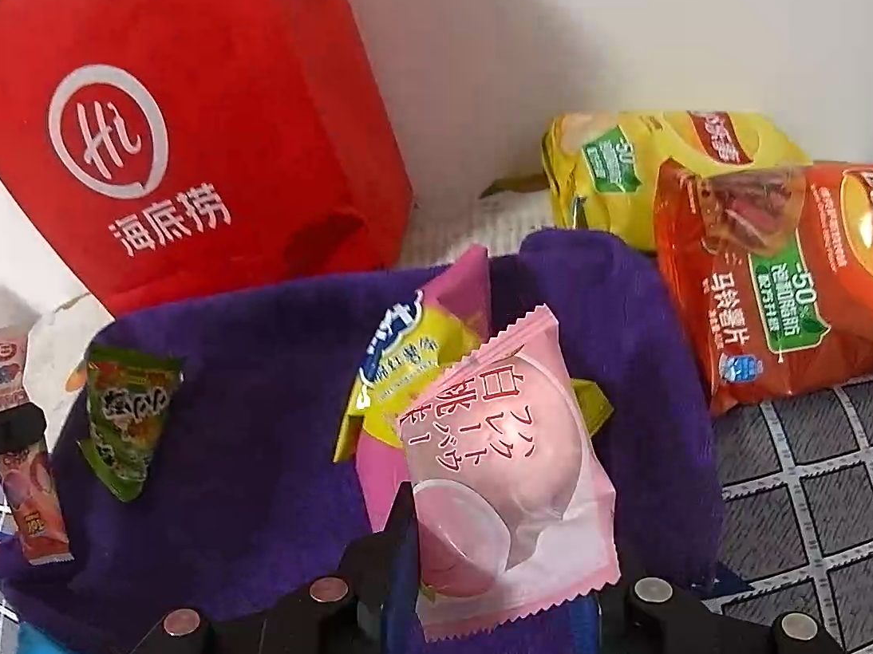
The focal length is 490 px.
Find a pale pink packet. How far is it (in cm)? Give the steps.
Location: (514, 493)
Edges: (415, 501), (590, 441)
Size in the image = sqrt((590 - 415)^2 + (501 - 441)^2) = 185 px
Actual size ≈ 3.8 cm
Depth = focal length * actual size / size in the image = 490 * 3.8 / 185 = 10.1 cm
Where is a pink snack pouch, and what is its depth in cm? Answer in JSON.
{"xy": [421, 335], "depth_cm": 15.5}
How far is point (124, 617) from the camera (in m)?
0.171
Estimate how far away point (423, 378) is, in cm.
15.1
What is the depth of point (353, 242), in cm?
25.1
